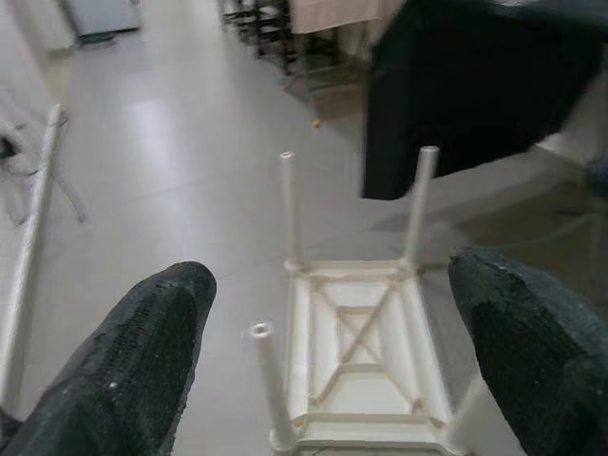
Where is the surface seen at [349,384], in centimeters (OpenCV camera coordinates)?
(8.7, 34.2, 87.1)

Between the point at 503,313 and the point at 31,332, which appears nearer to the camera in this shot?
the point at 503,313

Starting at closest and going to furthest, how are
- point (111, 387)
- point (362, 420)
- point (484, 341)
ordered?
point (111, 387) < point (484, 341) < point (362, 420)

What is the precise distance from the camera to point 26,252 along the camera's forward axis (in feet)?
3.842

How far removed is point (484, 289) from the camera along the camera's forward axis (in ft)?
0.273

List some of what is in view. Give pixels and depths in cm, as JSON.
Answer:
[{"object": "cross-braced underside", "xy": [360, 354], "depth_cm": 92.1}]

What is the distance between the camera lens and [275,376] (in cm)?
59.4

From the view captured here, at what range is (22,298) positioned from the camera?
3.476ft

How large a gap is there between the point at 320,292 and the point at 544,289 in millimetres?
1007

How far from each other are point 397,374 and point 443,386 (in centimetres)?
9.9

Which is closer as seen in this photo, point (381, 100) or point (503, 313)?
point (503, 313)

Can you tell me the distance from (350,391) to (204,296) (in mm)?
845

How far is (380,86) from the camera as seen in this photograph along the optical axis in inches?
37.59

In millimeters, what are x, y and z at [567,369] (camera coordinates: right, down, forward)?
(41, 22, 62)

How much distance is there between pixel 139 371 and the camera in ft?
0.208

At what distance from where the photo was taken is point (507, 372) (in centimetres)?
7.6

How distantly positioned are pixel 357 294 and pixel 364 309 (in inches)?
2.10

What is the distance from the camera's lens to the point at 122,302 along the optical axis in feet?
0.253
